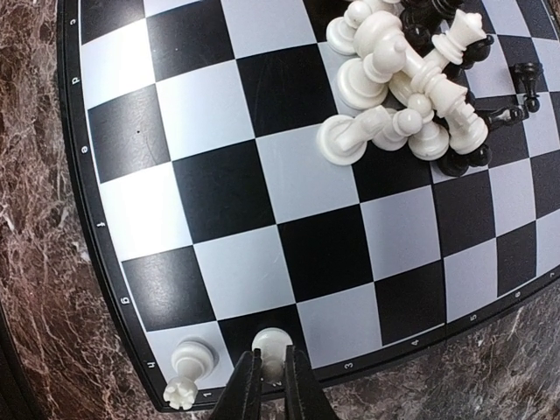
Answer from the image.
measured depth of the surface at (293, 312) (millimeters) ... 111
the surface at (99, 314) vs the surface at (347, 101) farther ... surface at (99, 314)
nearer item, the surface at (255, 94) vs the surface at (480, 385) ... surface at (255, 94)
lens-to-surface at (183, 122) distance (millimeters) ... 102
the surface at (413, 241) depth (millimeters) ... 109
